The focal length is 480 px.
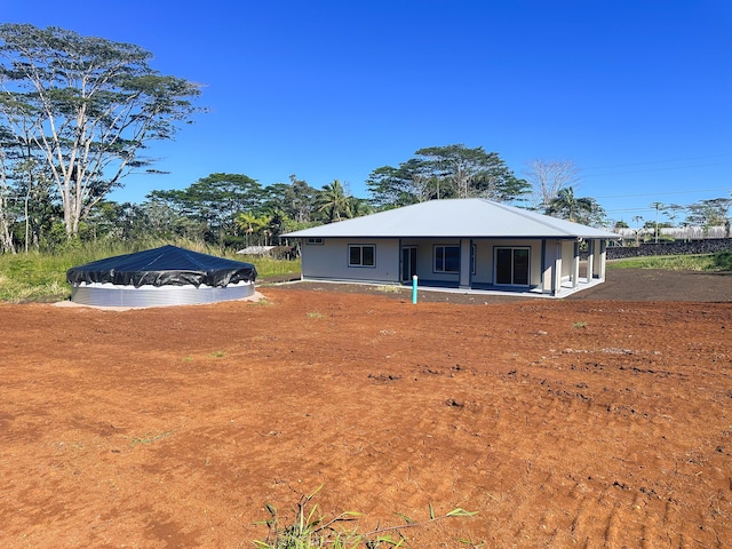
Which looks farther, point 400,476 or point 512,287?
point 512,287

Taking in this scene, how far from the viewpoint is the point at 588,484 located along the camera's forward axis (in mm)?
3219

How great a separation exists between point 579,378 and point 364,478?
140 inches

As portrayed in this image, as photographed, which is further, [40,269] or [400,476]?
[40,269]

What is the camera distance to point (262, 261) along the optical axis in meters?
27.4

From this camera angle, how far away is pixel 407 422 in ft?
14.3

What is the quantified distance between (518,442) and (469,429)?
1.43 feet

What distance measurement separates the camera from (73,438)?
4.04 m

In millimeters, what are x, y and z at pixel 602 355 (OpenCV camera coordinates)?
(3445, 1176, 7047)

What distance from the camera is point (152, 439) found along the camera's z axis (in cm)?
402

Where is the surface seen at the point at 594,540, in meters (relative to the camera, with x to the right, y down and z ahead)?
(1.24, 1.44, 2.62)

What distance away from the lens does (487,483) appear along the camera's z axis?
3252 mm

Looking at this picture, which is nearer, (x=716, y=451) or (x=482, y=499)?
(x=482, y=499)

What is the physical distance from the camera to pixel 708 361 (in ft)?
20.9

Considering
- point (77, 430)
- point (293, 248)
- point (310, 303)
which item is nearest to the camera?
point (77, 430)

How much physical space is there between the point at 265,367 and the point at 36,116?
3075 centimetres

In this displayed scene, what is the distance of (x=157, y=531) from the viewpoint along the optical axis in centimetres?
273

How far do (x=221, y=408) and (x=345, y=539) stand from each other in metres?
2.60

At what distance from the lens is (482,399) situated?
4977 mm

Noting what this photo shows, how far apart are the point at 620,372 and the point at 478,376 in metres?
1.79

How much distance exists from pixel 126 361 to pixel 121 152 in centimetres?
3068

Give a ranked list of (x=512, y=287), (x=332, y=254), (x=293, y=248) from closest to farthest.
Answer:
(x=512, y=287)
(x=332, y=254)
(x=293, y=248)

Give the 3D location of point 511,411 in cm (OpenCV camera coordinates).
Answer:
(140, 131, 463)
